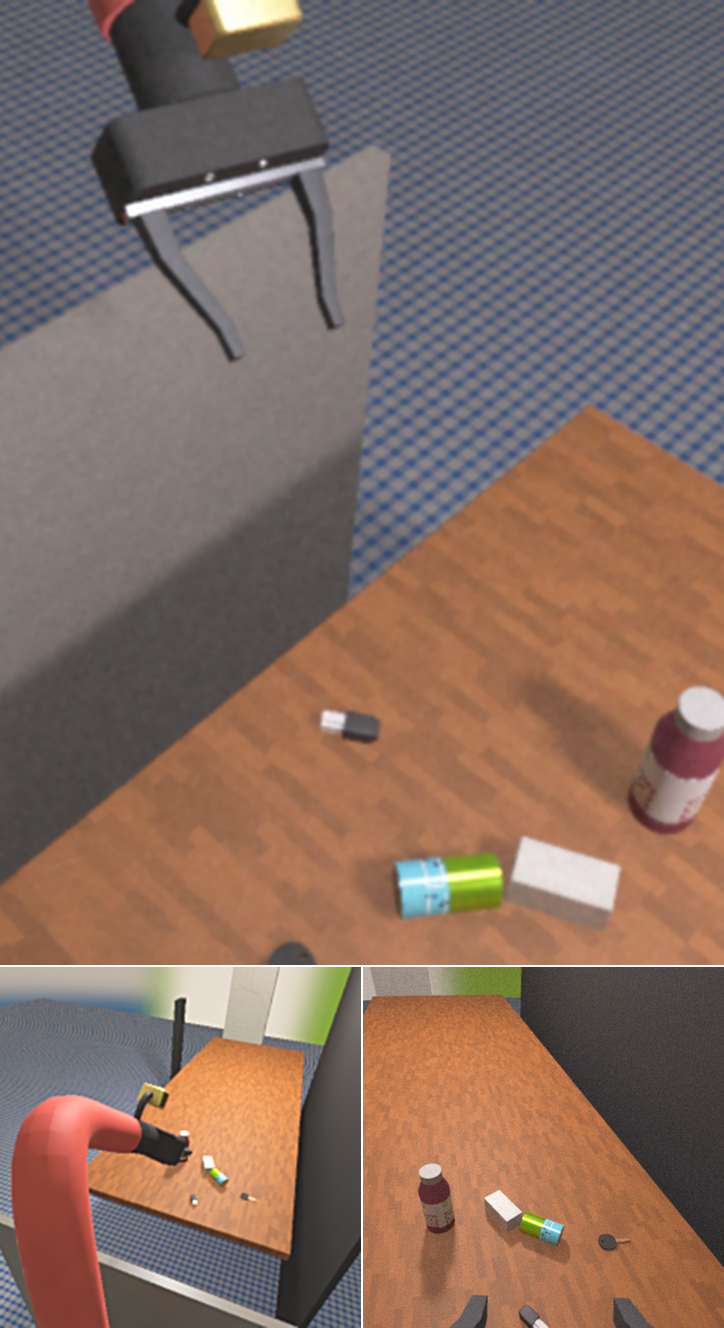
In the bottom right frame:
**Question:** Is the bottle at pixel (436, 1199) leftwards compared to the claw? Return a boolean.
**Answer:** True

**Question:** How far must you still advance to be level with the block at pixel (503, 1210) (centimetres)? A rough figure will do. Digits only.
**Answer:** 34

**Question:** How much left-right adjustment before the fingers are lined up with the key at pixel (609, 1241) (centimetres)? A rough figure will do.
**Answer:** 11 to the right

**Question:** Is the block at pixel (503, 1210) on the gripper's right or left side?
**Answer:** left

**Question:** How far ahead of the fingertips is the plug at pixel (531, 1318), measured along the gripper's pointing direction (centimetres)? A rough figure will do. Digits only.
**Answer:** 23

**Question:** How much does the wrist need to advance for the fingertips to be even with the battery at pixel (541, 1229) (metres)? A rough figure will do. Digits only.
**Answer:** 0.32

